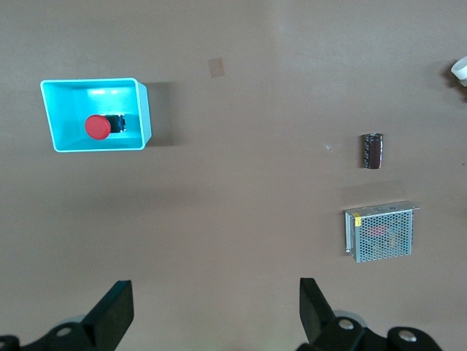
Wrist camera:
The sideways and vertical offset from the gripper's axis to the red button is 7.8 inches to the left and 4.7 inches up.
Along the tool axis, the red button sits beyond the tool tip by 10.5 inches.
